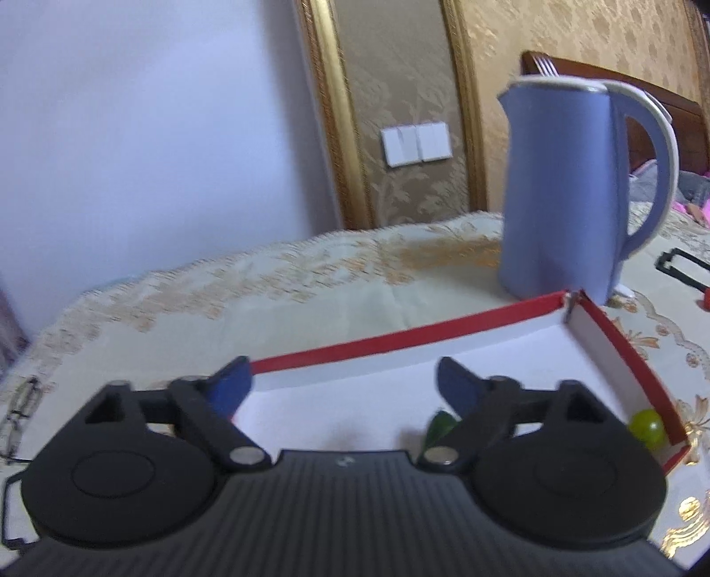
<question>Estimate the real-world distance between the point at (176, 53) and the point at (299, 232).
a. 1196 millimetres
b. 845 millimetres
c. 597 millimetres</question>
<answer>c. 597 millimetres</answer>
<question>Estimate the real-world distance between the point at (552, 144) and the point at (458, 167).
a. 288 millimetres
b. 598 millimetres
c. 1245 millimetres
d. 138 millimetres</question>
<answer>b. 598 millimetres</answer>
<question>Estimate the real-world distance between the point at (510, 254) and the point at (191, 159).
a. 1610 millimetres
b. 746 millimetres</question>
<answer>b. 746 millimetres</answer>
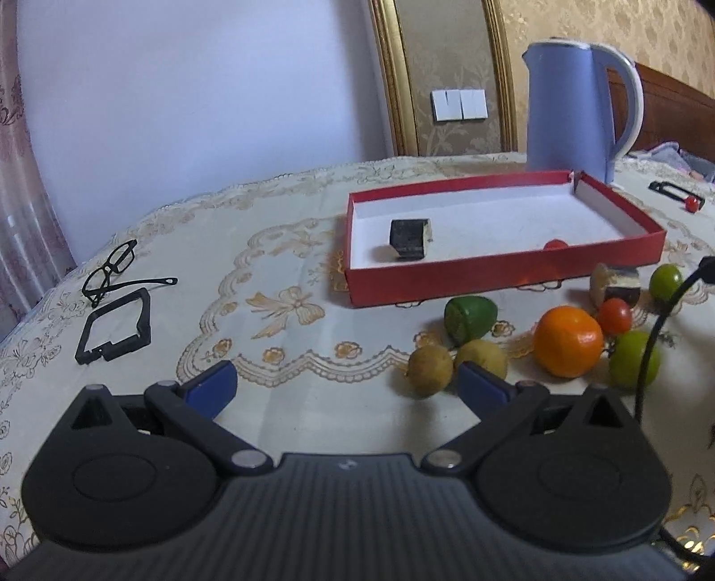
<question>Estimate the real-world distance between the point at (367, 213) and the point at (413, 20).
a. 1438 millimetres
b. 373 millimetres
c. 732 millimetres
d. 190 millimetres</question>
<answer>c. 732 millimetres</answer>
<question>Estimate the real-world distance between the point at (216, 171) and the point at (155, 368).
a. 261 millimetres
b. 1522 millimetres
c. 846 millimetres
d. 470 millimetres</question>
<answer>c. 846 millimetres</answer>
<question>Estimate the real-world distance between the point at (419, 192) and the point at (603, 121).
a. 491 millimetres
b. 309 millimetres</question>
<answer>b. 309 millimetres</answer>
